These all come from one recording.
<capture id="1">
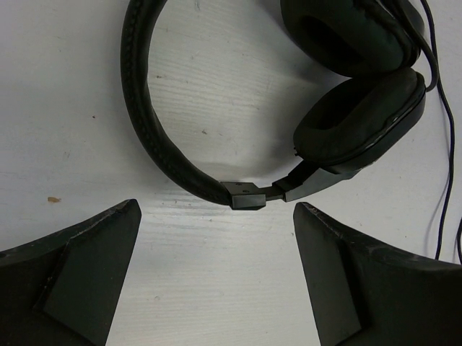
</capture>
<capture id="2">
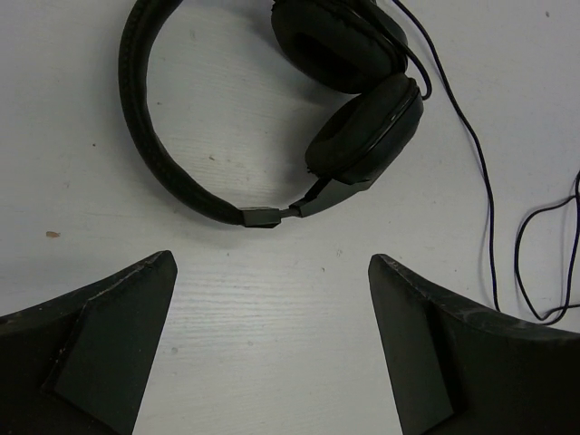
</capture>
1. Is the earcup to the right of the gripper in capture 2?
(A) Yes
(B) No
(A)
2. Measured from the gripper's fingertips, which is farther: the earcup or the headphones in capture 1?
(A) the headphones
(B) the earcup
(A)
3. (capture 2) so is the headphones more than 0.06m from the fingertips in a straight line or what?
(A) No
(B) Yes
(B)
